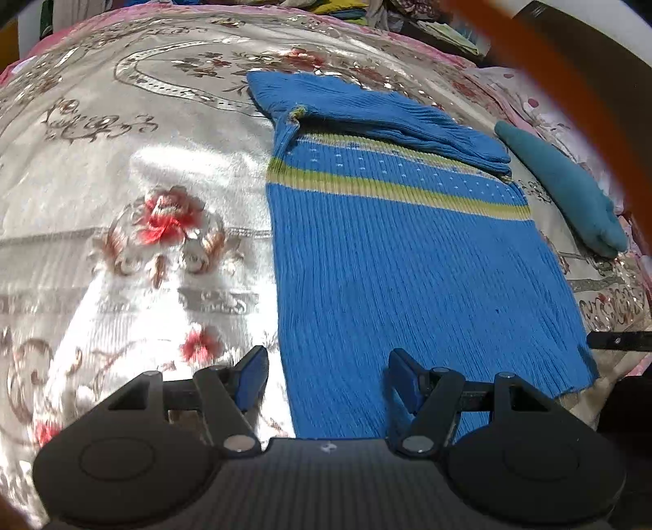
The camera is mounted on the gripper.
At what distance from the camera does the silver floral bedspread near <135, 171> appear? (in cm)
around 18.3 cm
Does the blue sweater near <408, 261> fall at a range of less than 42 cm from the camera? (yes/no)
yes
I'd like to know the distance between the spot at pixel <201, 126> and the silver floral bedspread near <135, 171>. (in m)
around 0.079 m
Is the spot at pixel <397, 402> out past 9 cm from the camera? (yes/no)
yes
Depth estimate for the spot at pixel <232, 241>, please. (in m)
around 0.187 m
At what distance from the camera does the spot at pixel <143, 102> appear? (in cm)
around 22.9 cm
